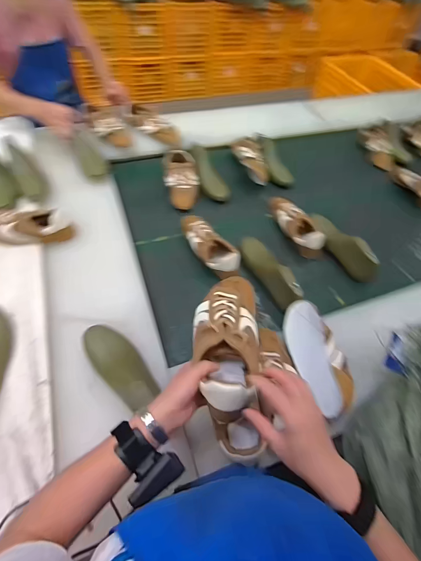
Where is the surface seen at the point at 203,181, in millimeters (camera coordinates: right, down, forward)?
(-26, -354, 1020)

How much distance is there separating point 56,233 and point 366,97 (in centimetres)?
147.4

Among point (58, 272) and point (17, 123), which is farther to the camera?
point (17, 123)

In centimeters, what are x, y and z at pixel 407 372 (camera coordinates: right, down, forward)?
(38.1, 17.8, 55.1)

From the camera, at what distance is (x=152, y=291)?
0.983 metres

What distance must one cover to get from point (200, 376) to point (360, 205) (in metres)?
1.193

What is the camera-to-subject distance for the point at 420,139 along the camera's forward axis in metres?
1.314

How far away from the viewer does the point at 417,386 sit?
0.529m

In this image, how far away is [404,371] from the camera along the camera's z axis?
0.559 meters

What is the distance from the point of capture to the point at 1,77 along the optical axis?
1079mm

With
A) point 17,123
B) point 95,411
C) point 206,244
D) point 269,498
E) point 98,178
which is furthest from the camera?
point 17,123

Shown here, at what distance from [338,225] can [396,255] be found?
0.992 feet

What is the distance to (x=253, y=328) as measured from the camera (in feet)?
1.566

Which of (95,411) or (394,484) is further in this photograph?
(95,411)

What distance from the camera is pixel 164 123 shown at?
3.718 ft

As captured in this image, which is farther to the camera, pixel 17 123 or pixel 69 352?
pixel 17 123

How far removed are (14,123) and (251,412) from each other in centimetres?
131.9

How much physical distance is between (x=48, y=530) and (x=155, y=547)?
16.9 centimetres

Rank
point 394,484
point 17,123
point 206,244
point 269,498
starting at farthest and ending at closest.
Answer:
point 17,123, point 206,244, point 394,484, point 269,498

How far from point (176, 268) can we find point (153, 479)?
70.3 cm

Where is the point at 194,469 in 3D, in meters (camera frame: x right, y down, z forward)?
(-0.030, 0.352, 0.531)

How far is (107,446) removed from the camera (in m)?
0.363

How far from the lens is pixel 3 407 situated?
1.840ft
